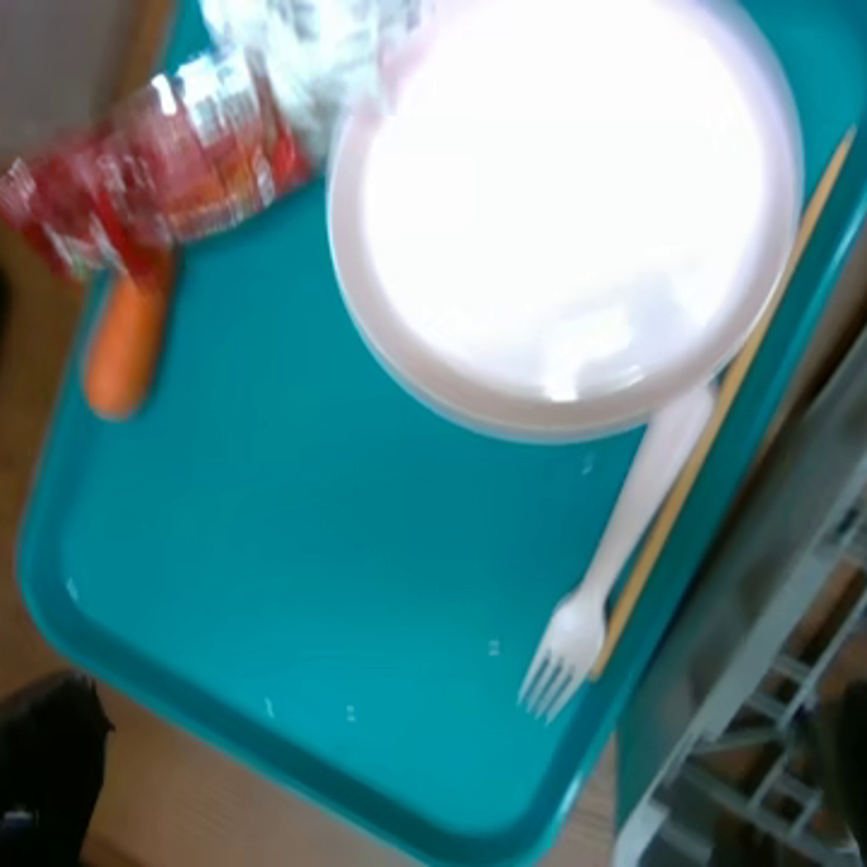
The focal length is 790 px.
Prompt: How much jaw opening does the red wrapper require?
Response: 62 mm

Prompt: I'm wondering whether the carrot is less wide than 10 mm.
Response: no

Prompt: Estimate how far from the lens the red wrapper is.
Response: 324 mm

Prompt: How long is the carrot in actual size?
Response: 68 mm

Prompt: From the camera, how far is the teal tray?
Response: 368 mm

